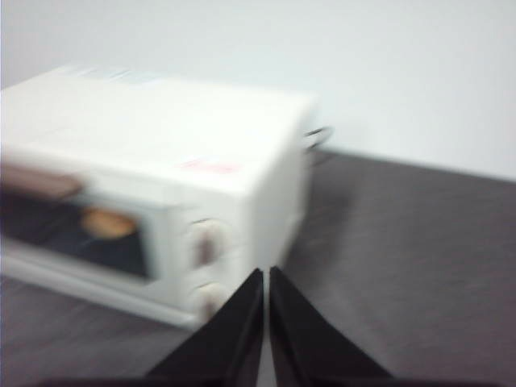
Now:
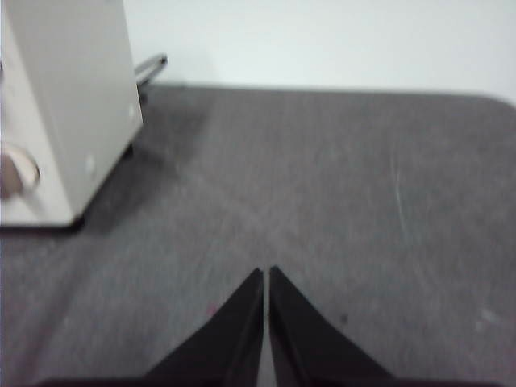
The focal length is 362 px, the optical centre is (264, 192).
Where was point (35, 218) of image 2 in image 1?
hidden
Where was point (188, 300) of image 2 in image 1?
out of view
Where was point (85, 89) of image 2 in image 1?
[278, 231]
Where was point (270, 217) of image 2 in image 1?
[412, 357]
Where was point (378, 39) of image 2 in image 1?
out of view
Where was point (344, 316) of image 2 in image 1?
out of view
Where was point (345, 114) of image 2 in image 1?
[502, 223]
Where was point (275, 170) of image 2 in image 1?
[420, 294]
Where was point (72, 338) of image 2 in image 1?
out of view
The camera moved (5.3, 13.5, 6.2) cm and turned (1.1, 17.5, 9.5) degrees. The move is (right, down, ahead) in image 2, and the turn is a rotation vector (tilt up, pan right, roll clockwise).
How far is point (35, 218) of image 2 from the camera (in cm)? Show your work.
Same point in image 1: hidden, so can't triangulate
Estimated depth ~ 27.5 cm
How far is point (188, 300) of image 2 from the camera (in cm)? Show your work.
Same point in image 1: out of view, so can't triangulate
Estimated depth ~ 25.5 cm
